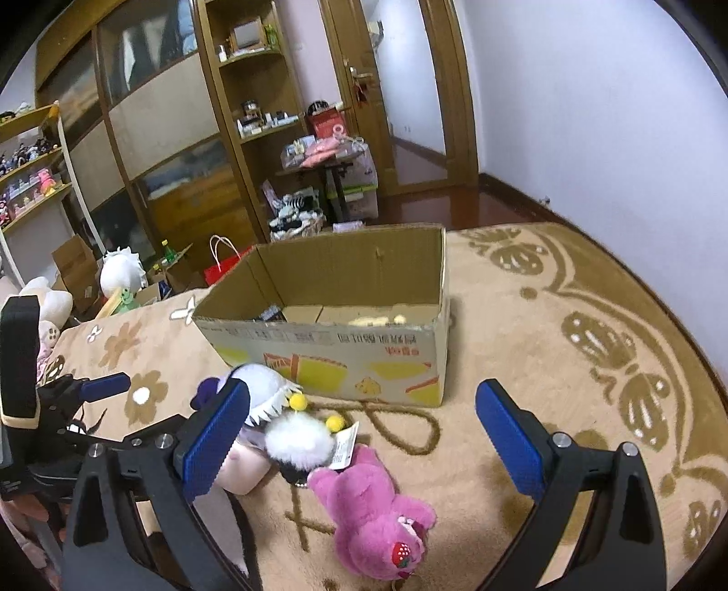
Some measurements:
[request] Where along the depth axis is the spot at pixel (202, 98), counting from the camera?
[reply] 89.9 cm
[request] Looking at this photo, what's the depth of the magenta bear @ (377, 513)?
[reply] 15.3 cm
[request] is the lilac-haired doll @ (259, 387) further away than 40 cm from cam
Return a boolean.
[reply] False
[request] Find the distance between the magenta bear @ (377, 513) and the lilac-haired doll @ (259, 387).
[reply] 13.6 cm
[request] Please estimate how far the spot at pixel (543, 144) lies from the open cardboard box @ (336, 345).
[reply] 159.3 cm
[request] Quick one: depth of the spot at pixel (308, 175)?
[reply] 144.9 cm
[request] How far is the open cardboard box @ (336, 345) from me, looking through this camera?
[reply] 20.9 cm
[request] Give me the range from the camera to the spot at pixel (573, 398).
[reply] 20.3 cm
